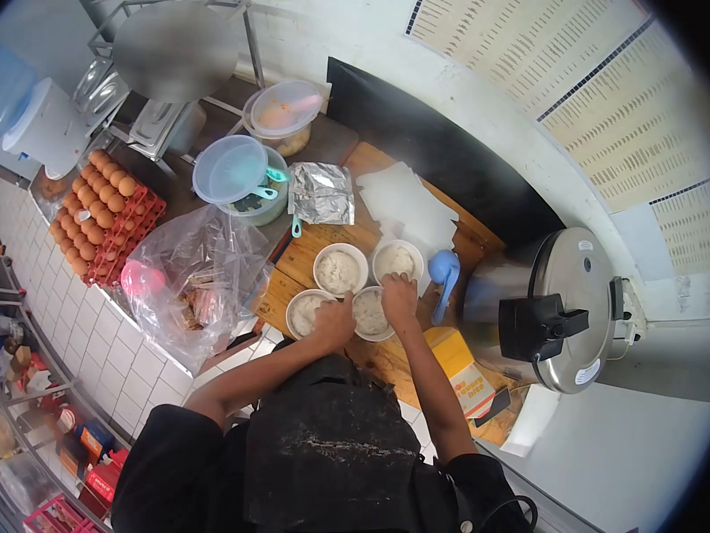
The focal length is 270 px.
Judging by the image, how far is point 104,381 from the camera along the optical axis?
963 millimetres

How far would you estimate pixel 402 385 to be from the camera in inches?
27.09

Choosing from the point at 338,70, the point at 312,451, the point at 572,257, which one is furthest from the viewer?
the point at 338,70

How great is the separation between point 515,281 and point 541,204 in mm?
255

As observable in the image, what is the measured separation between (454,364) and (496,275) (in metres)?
0.346

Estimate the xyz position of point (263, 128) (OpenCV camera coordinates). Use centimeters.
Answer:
(-20.3, -32.0, 54.9)

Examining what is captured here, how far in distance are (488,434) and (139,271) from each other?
40.75 inches

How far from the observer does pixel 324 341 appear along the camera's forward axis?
1.567ft

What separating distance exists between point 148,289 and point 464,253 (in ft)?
2.594

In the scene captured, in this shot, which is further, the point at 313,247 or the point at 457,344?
the point at 313,247

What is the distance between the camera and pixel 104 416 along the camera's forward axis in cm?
92.7

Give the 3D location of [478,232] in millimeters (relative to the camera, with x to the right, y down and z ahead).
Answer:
(382, -104, 781)

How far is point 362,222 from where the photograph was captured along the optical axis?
73.6cm

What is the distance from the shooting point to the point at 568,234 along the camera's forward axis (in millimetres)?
450

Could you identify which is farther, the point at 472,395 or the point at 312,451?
the point at 472,395

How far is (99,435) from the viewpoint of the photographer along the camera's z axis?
28.05 inches

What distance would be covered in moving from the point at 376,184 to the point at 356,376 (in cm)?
51.6

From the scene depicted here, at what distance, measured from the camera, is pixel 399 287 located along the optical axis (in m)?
0.575

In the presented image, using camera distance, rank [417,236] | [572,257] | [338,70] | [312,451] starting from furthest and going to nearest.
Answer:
[417,236]
[338,70]
[572,257]
[312,451]

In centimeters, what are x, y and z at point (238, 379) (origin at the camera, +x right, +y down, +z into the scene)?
(-17.9, 17.7, 37.2)

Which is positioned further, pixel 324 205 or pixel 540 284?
pixel 324 205

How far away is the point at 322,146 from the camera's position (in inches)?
27.13

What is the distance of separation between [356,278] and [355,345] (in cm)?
16.7
